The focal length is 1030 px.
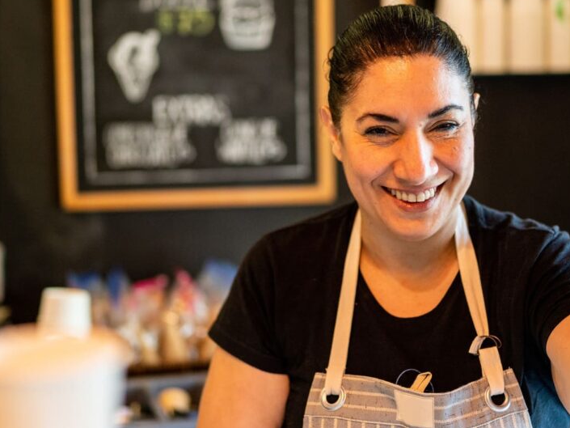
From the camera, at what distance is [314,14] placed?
3.32 meters

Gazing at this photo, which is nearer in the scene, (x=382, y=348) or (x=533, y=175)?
(x=382, y=348)

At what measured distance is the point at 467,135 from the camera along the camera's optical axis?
160cm

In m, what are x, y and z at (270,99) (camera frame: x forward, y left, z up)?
(3.35, 0.05, 0.37)

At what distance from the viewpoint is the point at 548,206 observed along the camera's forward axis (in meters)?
3.54

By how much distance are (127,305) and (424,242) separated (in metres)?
1.47

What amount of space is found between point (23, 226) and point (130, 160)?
406 mm

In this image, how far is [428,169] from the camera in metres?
1.55

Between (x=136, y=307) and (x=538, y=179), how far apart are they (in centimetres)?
147

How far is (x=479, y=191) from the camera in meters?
3.51

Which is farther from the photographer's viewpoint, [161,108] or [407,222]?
[161,108]

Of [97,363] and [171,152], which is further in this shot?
[171,152]

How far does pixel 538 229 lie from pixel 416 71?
333mm

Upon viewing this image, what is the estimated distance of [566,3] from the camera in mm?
3262

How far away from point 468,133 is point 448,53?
0.13 meters

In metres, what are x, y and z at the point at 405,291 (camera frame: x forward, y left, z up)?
(1.70, -0.20, -0.13)

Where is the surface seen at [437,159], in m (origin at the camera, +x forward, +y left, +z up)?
(1.56, -0.23, 0.08)

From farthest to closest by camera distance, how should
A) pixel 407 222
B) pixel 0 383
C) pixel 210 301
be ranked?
pixel 210 301, pixel 407 222, pixel 0 383

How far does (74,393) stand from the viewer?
804mm

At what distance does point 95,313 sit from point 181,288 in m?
0.28

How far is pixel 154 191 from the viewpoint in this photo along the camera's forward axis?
3.35 meters

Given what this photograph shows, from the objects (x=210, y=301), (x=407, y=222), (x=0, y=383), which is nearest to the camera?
(x=0, y=383)

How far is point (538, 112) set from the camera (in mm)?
3500
